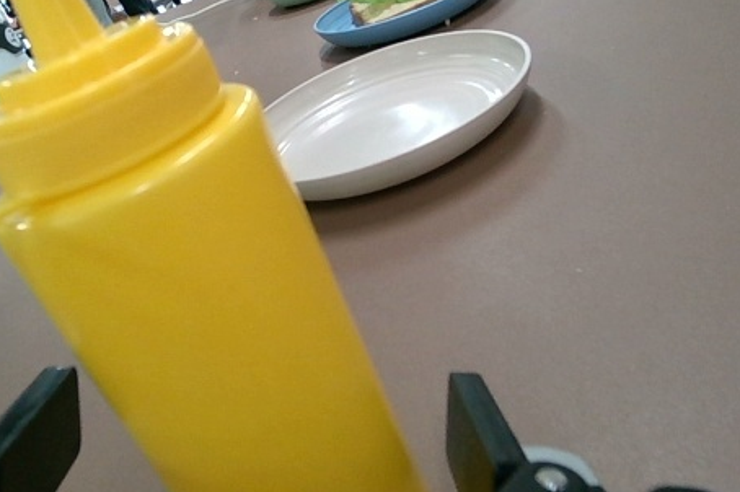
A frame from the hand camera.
distance left right from fingers to the bottle at [155, 230]? -> Left by 11 mm
gripper cam: up or down to line up with the bottle at [155, 230]? -> Up
What's the camera's distance to the bottle at [155, 230]? -> Around 86 mm
